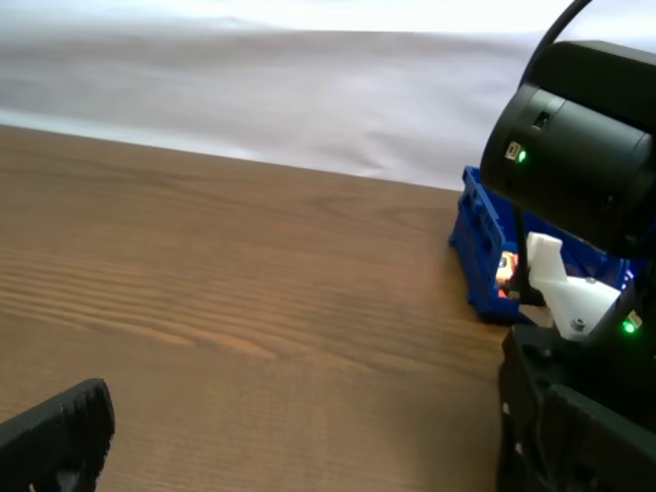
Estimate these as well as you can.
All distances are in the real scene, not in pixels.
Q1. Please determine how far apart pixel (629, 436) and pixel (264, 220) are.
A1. Just about 0.429 meters.

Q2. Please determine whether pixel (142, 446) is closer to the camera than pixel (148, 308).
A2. Yes

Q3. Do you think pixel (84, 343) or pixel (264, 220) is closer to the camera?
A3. Going with pixel (84, 343).

